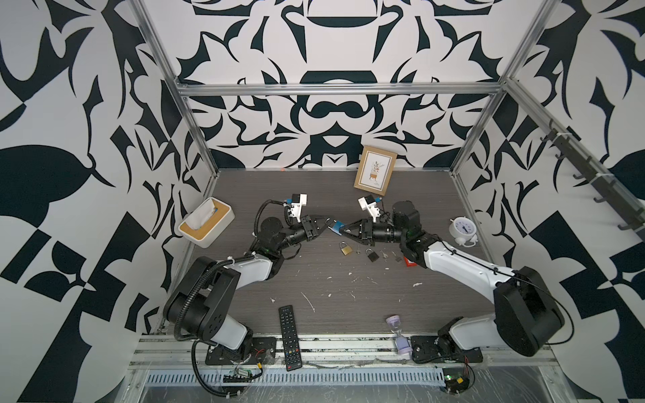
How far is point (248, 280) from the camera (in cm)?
58.0
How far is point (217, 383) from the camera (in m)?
0.71
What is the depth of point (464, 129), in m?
1.13
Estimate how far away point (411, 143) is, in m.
1.19
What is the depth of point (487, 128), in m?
1.07
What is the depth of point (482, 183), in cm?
108.3
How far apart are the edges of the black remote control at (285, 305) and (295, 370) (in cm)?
17.5
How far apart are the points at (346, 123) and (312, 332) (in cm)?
81.3
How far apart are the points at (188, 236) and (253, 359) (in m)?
0.49
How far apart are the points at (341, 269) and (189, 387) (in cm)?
55.3
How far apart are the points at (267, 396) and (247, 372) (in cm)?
8.1
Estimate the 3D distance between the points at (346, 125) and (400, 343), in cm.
83.1
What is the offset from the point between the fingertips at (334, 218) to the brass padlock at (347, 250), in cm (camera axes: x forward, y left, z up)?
19.5, -5.8, -14.0
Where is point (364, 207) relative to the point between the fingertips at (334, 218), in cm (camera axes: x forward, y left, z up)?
-1.1, -9.2, 3.3
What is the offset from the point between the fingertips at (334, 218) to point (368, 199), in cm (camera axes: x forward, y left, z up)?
-0.3, -10.4, 5.6
